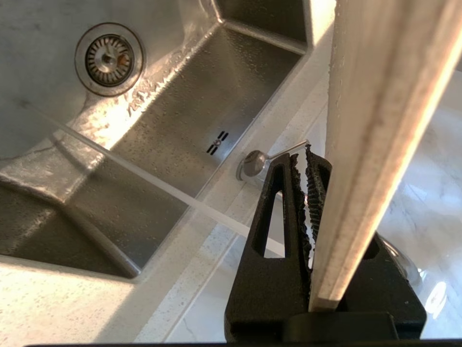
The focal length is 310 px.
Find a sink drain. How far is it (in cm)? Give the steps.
Location: (109, 49)
Edge pixels: (108, 23), (108, 96)
Span in the image = 96 - 23 = 73 px
Physical span ≈ 11.5 cm
Distance from the camera = focal length * physical span / span in the image = 310 * 11.5 / 73 = 48.8 cm
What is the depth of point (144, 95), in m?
0.581
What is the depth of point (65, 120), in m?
0.483
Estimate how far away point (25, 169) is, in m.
0.464
